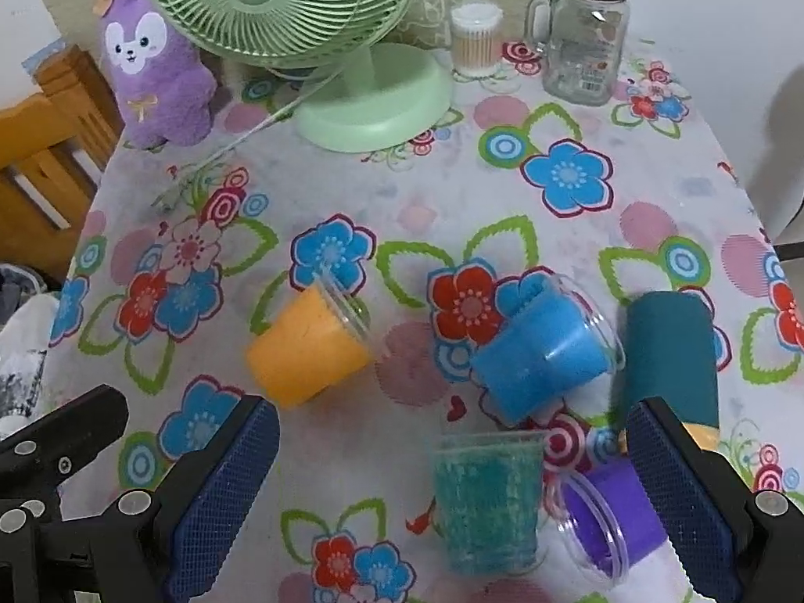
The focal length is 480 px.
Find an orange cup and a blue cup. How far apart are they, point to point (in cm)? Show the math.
Orange cup: at (314, 345), depth ≈ 29.3 cm
Blue cup: at (557, 345), depth ≈ 27.8 cm
Offset in the image plane ≈ 14.9 cm
Depth offset = 29.3 - 27.8 = 1.5 cm
Distance = √(offset in the image plane² + depth offset²) = √(14.9² + 1.5²) = 15.0 cm
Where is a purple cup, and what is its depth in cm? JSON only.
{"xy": [604, 515], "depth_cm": 21.4}
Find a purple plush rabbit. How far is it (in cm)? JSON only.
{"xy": [162, 84], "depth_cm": 42.3}
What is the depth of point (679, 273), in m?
0.37
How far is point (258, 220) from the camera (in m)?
0.42
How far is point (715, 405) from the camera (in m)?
0.26
